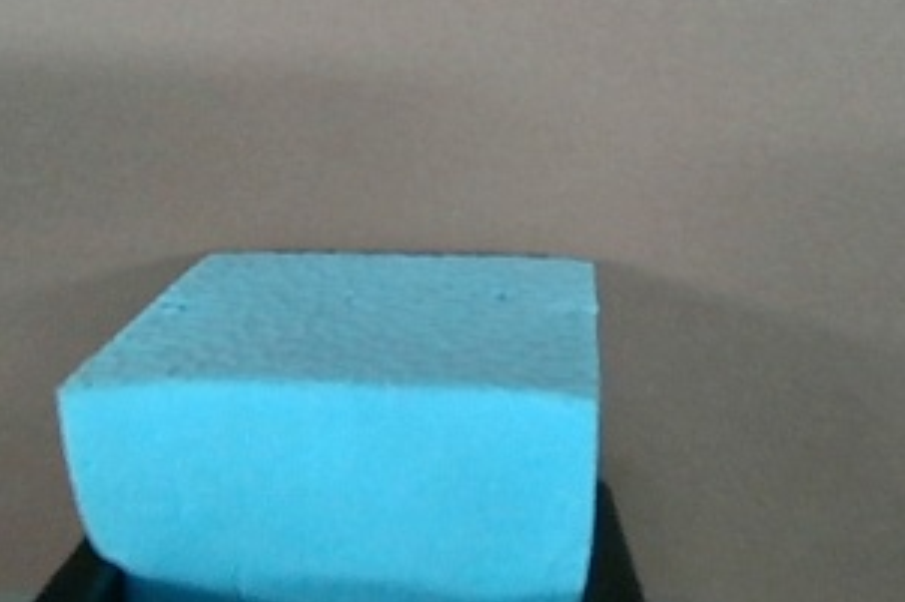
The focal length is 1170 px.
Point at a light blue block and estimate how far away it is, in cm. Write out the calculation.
Pixel: (331, 450)
Edges: (100, 548), (588, 548)
Apparent span = 588 - 100 = 488 px
Physical span ≈ 5.6 cm
Depth = focal length × physical span / apparent span = 1170 × 5.6 / 488 = 13.4 cm
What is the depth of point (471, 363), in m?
0.13
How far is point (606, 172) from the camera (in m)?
0.18
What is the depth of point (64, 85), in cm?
18.1
